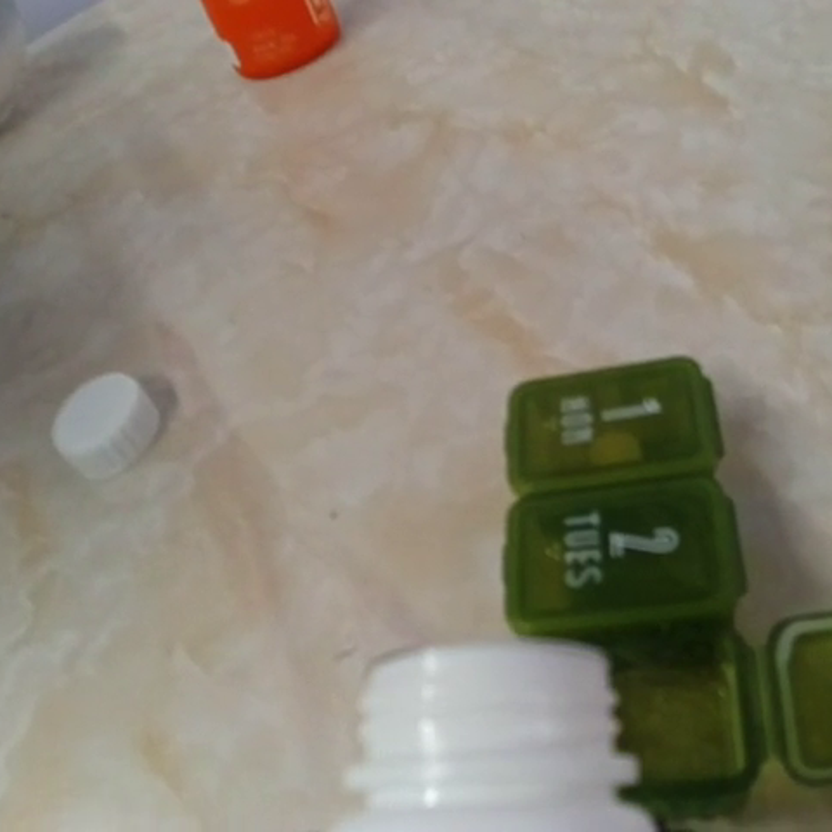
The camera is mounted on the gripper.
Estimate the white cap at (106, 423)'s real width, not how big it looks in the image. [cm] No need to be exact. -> The breadth of the white cap at (106, 423) is about 3 cm.
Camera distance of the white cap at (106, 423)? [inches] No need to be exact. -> The white cap at (106, 423) lies at roughly 9 in from the camera.
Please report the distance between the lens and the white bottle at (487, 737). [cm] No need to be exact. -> The z-distance from the camera to the white bottle at (487, 737) is 8 cm.
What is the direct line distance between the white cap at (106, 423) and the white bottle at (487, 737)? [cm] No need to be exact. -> The Euclidean distance from the white cap at (106, 423) to the white bottle at (487, 737) measures 19 cm.
